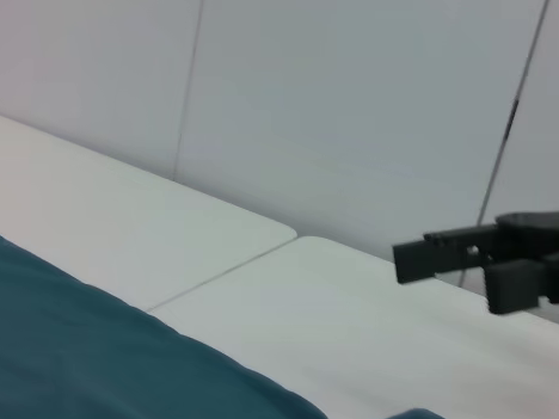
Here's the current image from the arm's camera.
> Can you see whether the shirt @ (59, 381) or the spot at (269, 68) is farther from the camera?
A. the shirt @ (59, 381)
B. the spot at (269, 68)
B
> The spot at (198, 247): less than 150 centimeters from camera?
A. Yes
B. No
A
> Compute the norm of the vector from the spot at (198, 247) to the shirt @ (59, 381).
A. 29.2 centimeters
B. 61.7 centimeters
A
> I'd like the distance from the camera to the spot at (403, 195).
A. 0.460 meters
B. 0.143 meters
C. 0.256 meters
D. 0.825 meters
D
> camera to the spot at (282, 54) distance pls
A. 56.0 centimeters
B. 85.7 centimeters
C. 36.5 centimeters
B
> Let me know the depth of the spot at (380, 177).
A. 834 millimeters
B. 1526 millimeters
A
